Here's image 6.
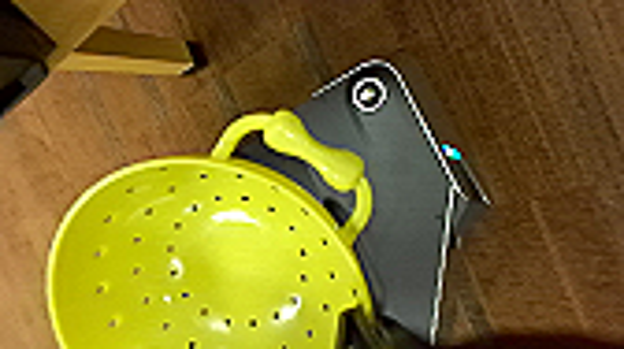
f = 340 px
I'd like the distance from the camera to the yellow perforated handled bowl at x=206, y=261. I'd estimate 6.1 in.
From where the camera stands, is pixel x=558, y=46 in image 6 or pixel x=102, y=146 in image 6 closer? Closer: pixel x=558, y=46 in image 6
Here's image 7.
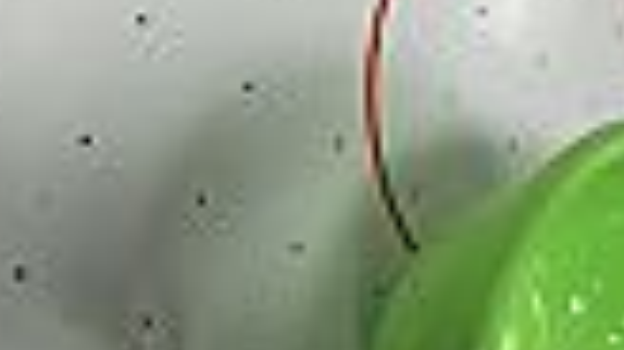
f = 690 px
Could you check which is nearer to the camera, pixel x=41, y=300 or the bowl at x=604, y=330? Pixel x=41, y=300, it seems.
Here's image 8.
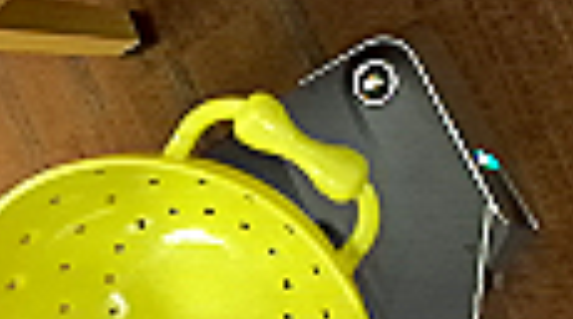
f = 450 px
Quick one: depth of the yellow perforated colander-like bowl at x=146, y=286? Close to 5.9 in.
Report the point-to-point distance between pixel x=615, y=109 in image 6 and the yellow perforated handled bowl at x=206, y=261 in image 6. Looks like 32.1 in.
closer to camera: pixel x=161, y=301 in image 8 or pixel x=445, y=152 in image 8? That's pixel x=161, y=301 in image 8.
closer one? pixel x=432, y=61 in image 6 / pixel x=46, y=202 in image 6 Pixel x=432, y=61 in image 6 is closer.
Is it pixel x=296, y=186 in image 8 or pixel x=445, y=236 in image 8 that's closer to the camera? The closer one is pixel x=445, y=236 in image 8.
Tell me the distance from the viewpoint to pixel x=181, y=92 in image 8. Somewhere near 41.9 in.
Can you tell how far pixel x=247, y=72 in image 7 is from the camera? The camera is 5.5 in from pixel x=247, y=72 in image 7.
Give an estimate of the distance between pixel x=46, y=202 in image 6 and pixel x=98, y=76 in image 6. Around 37.6 in, point to point.
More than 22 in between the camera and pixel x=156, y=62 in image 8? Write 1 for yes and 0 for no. 1
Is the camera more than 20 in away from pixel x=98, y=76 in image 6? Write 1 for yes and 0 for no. 1
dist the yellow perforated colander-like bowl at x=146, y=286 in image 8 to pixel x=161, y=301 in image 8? Roughly 0.3 in in a straight line.
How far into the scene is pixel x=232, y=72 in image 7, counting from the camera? I'd estimate 5.4 in.
